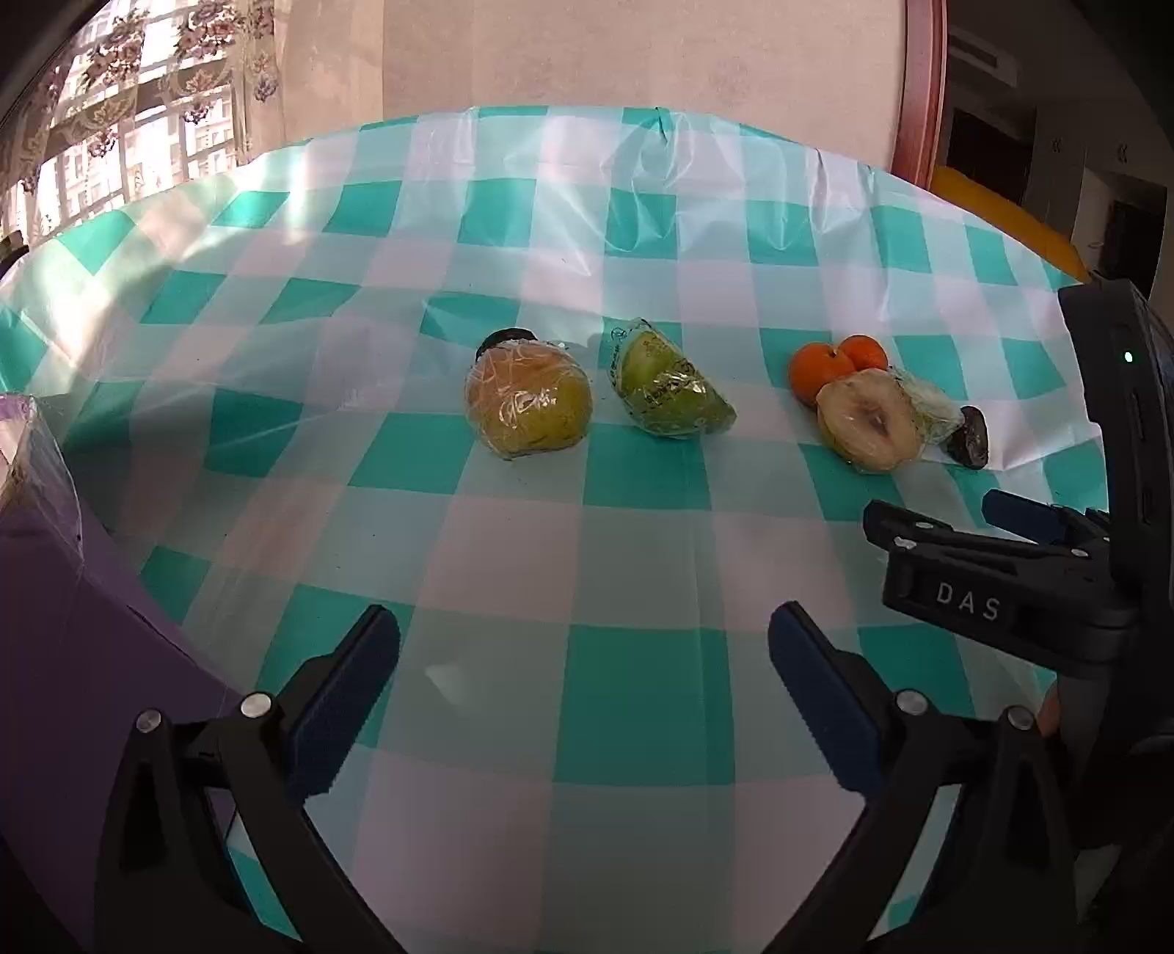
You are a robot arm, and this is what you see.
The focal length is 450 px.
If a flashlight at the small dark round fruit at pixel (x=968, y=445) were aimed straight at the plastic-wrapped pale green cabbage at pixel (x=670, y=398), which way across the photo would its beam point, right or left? left
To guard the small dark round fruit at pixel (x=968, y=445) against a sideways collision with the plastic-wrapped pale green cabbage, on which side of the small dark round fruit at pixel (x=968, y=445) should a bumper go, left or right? left
